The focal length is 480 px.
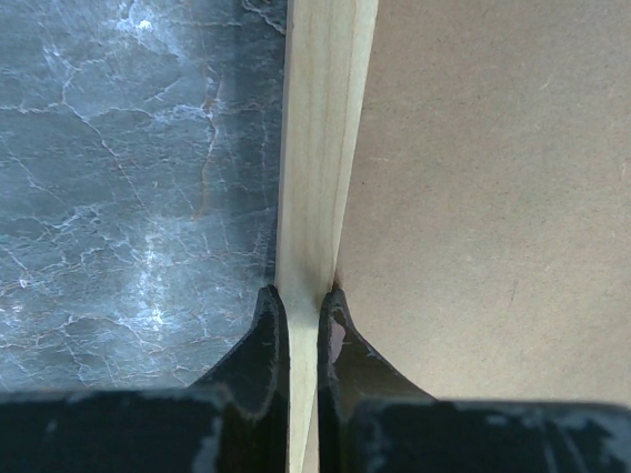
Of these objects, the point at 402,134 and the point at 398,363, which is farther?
the point at 398,363

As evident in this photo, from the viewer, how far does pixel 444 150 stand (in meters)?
0.120

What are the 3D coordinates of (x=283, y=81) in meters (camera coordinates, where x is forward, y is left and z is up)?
(0.109, 0.007, 0.035)

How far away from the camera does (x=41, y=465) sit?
0.031 meters

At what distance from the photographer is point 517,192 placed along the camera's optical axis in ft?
0.428

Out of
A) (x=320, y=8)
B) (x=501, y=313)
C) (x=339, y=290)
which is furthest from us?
(x=501, y=313)

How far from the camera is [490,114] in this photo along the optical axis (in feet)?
0.374

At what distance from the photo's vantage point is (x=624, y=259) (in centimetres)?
15.1

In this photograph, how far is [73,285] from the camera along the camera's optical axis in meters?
0.147

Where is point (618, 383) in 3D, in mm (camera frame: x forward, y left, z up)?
(208, -132, -64)

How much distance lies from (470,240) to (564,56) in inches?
2.15

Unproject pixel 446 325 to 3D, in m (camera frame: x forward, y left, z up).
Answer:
(0.167, -0.046, -0.031)

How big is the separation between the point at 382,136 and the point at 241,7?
1.67 inches

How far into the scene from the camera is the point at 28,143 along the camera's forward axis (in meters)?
0.113

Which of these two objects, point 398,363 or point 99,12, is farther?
point 398,363

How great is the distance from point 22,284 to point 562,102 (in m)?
0.158

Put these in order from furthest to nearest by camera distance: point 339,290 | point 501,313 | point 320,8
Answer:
point 501,313 > point 339,290 > point 320,8

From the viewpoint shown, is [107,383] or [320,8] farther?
[107,383]

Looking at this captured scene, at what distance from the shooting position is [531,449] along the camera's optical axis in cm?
3.1

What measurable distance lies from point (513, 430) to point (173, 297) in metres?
0.137

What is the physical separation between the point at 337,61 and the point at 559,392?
18.0 cm

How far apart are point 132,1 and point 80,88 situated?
2.4 centimetres

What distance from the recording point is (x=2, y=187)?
12.1 centimetres
